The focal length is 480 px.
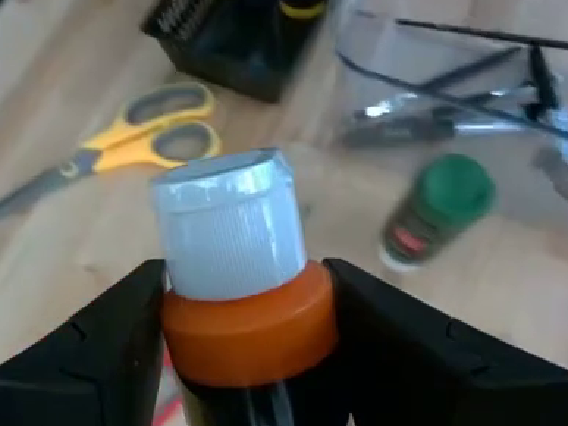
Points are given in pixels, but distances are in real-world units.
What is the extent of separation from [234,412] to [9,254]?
279 millimetres

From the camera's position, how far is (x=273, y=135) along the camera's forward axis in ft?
1.12

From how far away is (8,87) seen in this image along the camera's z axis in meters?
0.35

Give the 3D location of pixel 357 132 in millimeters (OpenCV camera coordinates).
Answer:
(50, -56, 343)

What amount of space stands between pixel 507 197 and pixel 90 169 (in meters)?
0.28

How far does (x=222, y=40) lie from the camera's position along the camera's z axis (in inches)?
14.70

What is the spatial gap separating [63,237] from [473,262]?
0.26m

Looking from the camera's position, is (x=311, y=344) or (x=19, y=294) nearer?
(x=311, y=344)

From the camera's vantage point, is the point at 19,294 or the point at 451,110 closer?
the point at 19,294

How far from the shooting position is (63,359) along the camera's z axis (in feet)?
0.19

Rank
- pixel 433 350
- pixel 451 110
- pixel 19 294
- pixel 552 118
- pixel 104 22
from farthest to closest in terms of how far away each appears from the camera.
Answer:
pixel 104 22 > pixel 451 110 > pixel 552 118 > pixel 19 294 > pixel 433 350

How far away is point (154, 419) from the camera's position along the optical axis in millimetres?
263

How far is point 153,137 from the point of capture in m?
0.33

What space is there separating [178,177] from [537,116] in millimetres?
317

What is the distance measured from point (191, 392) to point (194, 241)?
0.03 metres

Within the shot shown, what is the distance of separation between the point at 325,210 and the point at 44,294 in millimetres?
190

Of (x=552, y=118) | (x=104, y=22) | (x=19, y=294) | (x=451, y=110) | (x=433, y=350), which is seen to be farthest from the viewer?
(x=104, y=22)

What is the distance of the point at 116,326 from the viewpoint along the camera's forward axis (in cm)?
7.0

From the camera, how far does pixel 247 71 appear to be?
0.31m

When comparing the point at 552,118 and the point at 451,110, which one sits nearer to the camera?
the point at 552,118

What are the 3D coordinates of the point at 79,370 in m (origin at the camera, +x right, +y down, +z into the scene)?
(-0.026, 0.020, 0.057)

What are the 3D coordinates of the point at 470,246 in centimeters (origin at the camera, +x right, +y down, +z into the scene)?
(11.4, 2.0, 31.7)

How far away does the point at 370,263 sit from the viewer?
0.31 metres
